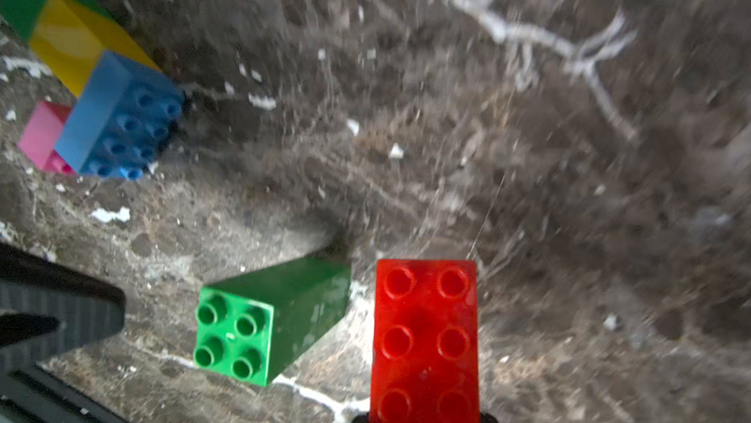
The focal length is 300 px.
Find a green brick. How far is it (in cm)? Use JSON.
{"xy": [266, 312], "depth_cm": 11.5}
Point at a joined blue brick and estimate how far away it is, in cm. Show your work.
Pixel: (124, 113)
Endpoints: (93, 174), (149, 67)
Apparent size = sqrt((149 - 93)^2 + (174 - 67)^2) = 121 px
Actual size: about 6.5 cm
Distance from the camera = focal length * actual size / apparent size = 300 * 6.5 / 121 = 16.1 cm
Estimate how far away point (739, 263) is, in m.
0.155
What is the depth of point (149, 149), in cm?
18.9
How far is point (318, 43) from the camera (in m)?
0.170
